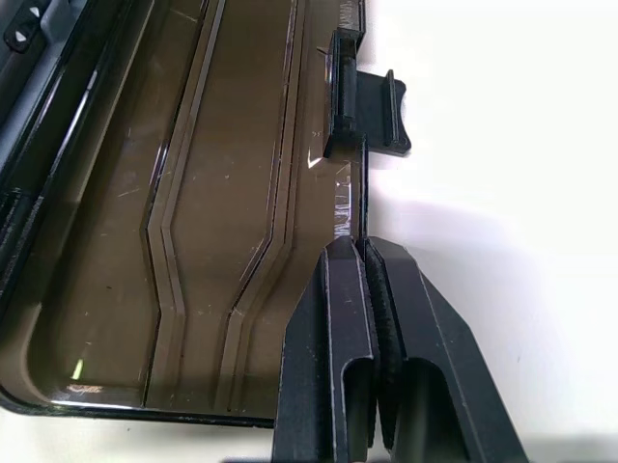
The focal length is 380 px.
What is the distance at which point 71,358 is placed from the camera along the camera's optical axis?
0.292 ft

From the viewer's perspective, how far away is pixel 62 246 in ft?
0.323

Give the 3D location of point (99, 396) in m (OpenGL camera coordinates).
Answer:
(-0.047, -0.038, -0.087)

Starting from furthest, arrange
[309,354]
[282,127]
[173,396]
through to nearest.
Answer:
[282,127] → [173,396] → [309,354]

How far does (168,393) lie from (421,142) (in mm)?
120

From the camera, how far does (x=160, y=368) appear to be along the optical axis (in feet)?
0.296

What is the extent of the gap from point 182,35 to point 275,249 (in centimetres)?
8.7

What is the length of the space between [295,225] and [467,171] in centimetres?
7.6

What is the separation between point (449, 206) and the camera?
0.442 ft

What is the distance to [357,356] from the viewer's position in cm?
5.9

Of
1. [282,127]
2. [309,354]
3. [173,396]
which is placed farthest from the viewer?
[282,127]

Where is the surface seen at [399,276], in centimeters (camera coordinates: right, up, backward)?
(1.8, -0.9, -7.1)

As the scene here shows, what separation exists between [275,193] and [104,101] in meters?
0.061

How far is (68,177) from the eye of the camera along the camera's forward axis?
105mm

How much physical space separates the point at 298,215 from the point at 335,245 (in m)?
0.027

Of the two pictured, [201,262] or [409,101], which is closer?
[201,262]

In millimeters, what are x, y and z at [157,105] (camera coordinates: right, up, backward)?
(-47, 40, -121)

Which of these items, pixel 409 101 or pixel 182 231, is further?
pixel 409 101

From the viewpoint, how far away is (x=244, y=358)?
93 mm

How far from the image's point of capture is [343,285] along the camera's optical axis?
7.0cm

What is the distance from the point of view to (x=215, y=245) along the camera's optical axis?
0.104 metres
